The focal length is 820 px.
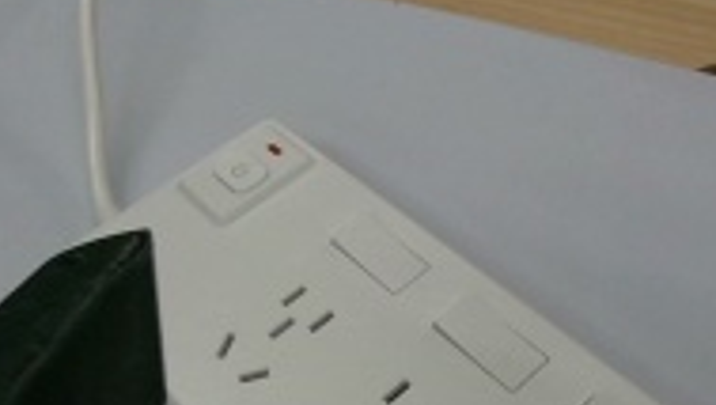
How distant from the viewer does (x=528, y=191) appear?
278mm

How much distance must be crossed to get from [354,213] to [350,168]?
0.170ft

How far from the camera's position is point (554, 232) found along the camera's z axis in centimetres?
26.4

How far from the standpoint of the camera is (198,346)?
0.743 feet

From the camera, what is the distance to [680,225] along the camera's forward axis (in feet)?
0.842

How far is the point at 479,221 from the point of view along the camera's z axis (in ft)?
0.894

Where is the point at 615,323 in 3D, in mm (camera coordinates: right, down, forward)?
(75, 35, 236)

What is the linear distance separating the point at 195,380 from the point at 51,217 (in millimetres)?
121

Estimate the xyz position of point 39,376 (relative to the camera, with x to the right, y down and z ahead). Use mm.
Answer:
(-26, 14, 69)

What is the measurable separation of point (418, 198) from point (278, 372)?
0.301ft

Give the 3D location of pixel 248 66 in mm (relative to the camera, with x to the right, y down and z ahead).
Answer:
(-46, -58, 352)

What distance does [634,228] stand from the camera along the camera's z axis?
0.850 feet

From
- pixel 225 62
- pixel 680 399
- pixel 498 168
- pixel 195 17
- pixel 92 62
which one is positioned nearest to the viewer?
pixel 680 399

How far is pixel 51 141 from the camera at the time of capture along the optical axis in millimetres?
340

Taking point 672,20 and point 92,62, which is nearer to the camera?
point 92,62

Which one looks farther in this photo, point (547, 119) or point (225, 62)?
point (225, 62)

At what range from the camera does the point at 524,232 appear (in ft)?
0.872

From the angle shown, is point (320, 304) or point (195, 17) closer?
point (320, 304)

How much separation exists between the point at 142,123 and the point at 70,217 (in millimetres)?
53

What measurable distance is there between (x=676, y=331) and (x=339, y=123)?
0.148 meters

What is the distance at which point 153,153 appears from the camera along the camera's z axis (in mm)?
324

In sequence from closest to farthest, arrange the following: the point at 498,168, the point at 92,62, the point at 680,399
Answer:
the point at 680,399
the point at 498,168
the point at 92,62

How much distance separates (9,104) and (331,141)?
151 millimetres
